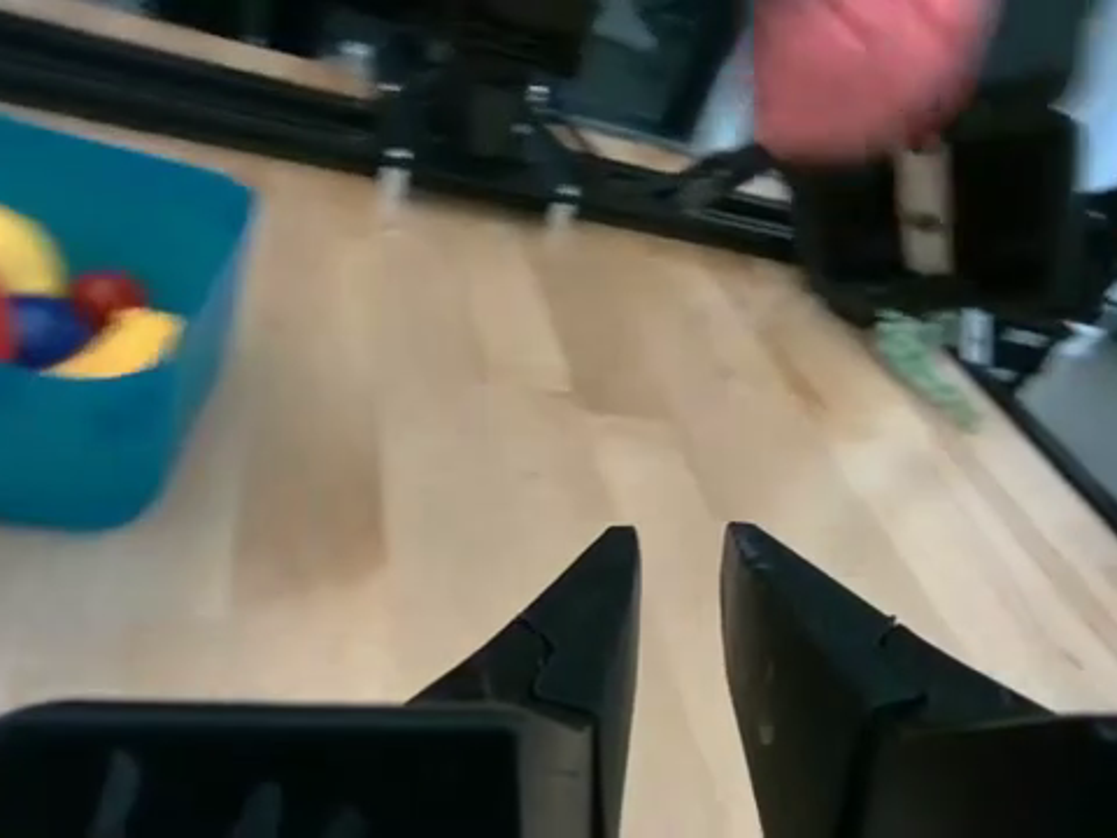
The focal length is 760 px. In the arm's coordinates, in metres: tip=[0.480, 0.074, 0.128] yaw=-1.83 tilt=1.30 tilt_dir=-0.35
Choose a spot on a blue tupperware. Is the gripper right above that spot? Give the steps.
Blue tupperware: at (3, 443)
Spot straight below the gripper: below the picture
Gap right in the picture ≈ -0.147 m
Gap up in the picture ≈ 0.075 m
Picture right, in the arm's axes = (cos(yaw), sin(yaw)) = (cos(-1.83), sin(-1.83)) = (-0.256, -0.967)
Picture up, in the arm's axes = (-sin(yaw), cos(yaw)) = (0.967, -0.256)
Move = gap right * picture right + gap up * picture up = -0.147 * (-0.256, -0.967) + 0.075 * (0.967, -0.256) = (0.110, 0.123) m
Target = tip + move = (0.480, 0.074) + (0.110, 0.123) = (0.590, 0.197) m
Distance to move = sqrt(0.110^2 + 0.123^2) = 0.165 m
Lined up (within 0.02 m)? 0.165 >= 0.02, so no
